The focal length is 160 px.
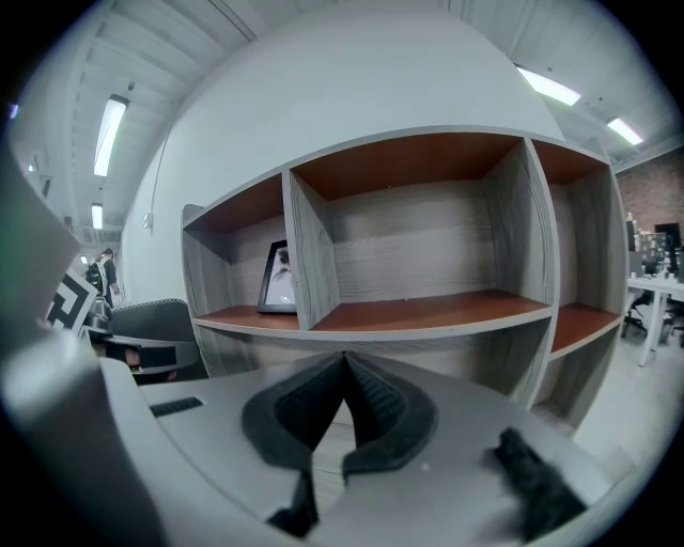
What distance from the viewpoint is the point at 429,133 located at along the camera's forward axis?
129 millimetres

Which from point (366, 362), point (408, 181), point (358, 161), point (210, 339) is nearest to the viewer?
point (366, 362)

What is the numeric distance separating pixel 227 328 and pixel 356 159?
32.3 centimetres

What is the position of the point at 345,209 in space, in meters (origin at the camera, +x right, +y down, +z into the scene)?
(0.001, -0.121, 0.293)

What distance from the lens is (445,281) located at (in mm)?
255

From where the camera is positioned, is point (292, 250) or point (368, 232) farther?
point (368, 232)

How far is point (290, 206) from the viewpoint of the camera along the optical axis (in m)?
0.178

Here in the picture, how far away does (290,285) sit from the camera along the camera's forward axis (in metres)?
0.280

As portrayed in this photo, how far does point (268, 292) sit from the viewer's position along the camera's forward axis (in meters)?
0.288

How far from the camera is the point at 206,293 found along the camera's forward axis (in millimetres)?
315

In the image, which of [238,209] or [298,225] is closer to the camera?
[298,225]

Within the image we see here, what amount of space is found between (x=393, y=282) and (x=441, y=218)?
0.466 feet

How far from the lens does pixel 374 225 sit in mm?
282

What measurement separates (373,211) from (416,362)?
30.1 cm

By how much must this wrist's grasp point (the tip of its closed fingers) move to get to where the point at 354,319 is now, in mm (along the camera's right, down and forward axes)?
(19, 8, 100)

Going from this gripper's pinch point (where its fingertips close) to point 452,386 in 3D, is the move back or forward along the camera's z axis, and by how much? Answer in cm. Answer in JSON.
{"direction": "back", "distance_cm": 5.1}

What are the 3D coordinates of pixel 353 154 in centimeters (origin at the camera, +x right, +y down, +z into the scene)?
(1.0, -14.1, 16.5)

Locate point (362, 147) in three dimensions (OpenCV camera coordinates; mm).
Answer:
(20, -142, 154)

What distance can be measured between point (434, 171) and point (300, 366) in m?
0.296

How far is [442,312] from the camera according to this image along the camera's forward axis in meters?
0.180

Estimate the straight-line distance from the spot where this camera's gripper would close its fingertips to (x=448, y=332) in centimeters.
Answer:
11.6

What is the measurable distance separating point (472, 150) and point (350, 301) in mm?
310

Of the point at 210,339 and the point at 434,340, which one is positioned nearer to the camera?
the point at 434,340

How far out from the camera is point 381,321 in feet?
0.625

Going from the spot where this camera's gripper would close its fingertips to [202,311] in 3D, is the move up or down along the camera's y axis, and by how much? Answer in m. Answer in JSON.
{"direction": "down", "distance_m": 0.035}

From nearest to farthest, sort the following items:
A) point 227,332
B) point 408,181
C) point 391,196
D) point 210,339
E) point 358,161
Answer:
1. point 358,161
2. point 408,181
3. point 391,196
4. point 210,339
5. point 227,332

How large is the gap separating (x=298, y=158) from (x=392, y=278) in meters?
0.235
